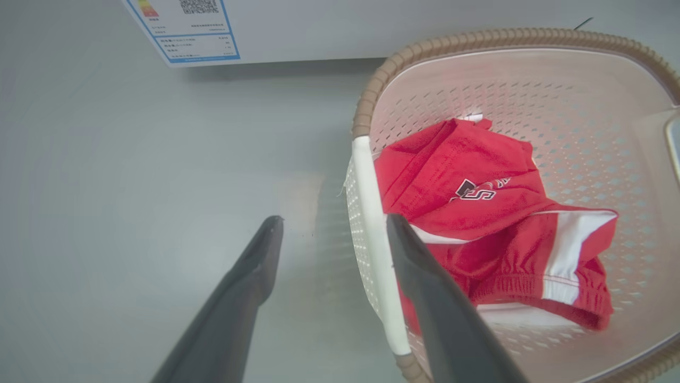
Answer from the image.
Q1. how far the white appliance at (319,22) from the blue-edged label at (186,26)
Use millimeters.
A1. 113 mm

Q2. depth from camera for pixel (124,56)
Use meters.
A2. 0.286 m

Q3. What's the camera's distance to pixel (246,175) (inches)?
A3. 11.5 in

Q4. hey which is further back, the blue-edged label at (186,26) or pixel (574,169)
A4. pixel (574,169)

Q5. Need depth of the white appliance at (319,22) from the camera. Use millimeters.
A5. 229 mm

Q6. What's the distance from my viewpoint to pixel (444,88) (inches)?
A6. 8.7 in

